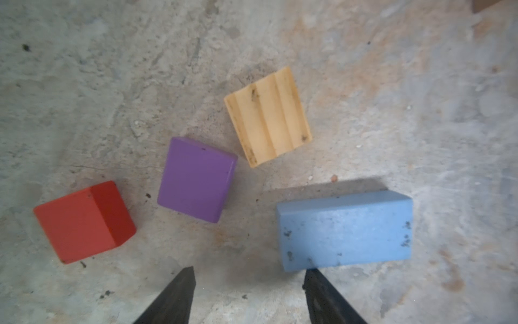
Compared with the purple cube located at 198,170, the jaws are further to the right in the image.
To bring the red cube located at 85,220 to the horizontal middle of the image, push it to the right.
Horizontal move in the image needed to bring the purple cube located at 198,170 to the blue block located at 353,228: right.
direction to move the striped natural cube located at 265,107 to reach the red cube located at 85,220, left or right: left
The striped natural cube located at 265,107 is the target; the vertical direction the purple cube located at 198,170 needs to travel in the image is up.
